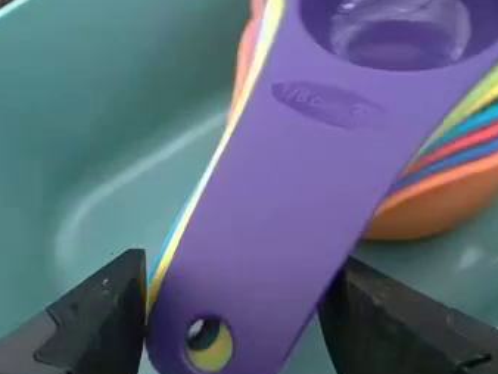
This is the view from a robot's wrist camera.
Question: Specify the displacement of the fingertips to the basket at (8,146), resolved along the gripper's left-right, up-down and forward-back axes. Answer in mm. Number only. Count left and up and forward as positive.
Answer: 82, 9, 88

